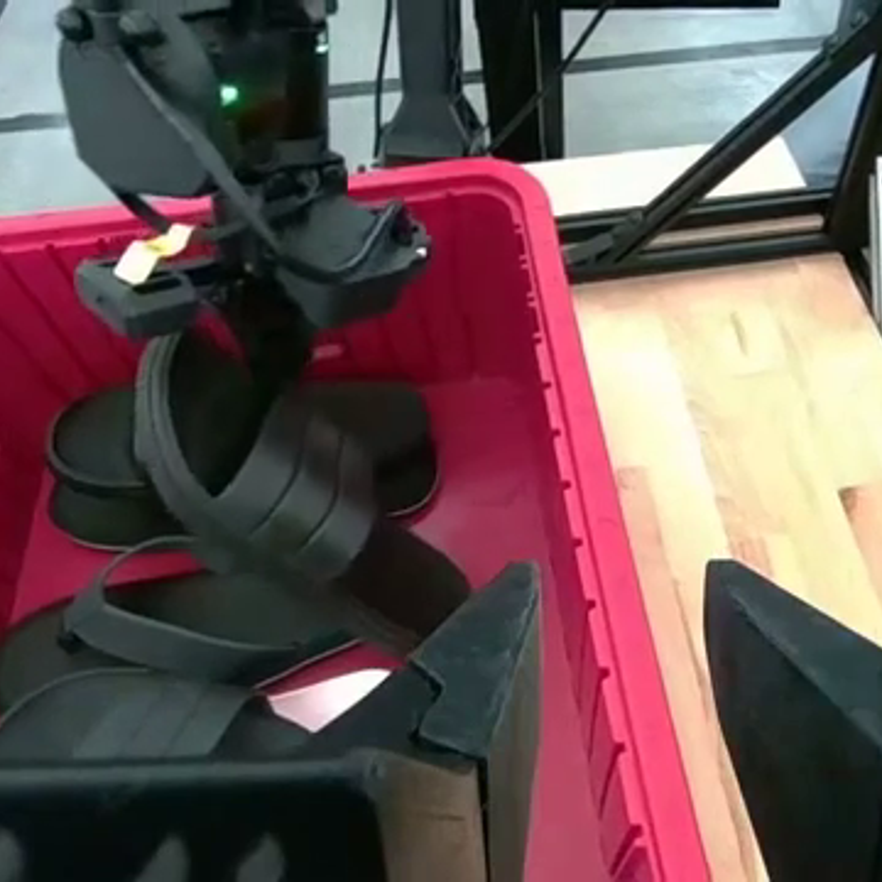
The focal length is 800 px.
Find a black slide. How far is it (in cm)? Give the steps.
Pixel: (121, 714)
Opposite edges: (0, 718), (269, 712)
Size in the image = √((269 − 0)² + (718 − 712)²) = 269 px
Actual size ≈ 14.1 cm
Distance from the camera = focal length × actual size ÷ size in the image = 800 × 14.1 ÷ 269 = 41.9 cm
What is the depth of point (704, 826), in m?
0.484
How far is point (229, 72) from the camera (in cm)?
29.8
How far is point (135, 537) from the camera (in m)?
0.566
